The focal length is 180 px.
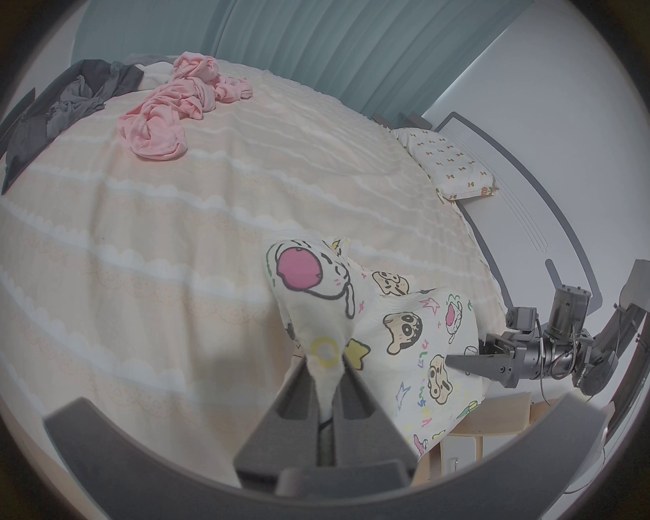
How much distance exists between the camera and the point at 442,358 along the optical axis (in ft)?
0.445

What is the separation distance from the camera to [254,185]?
0.187 metres

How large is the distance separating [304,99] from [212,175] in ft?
2.100

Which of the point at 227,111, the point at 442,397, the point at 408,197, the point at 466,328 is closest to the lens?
the point at 442,397

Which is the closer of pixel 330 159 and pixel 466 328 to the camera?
pixel 466 328

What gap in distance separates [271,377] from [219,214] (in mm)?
149

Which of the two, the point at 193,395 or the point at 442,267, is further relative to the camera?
the point at 442,267

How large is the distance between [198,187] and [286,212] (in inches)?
3.93

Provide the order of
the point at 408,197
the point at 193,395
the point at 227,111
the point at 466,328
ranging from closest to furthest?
the point at 193,395 → the point at 466,328 → the point at 227,111 → the point at 408,197

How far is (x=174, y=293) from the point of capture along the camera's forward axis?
0.104 m

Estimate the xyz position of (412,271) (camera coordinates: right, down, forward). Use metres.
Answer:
(0.145, 0.018, 0.267)

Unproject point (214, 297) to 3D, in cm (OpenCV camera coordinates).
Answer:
(-8.3, 2.9, 11.9)

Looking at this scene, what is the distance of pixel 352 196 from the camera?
0.276 m

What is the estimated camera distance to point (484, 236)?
71.4 cm

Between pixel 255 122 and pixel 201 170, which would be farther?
pixel 255 122

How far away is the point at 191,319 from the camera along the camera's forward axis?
0.338ft

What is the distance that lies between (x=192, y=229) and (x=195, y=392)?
0.129 meters

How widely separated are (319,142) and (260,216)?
0.265 meters

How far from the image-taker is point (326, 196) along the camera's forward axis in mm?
241

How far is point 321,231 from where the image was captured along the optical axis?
0.679 feet

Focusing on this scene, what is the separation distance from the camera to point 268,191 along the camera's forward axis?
193 millimetres

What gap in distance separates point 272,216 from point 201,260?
0.084 meters

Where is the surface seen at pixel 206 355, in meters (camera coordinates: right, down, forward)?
(-0.081, 0.065, 0.097)
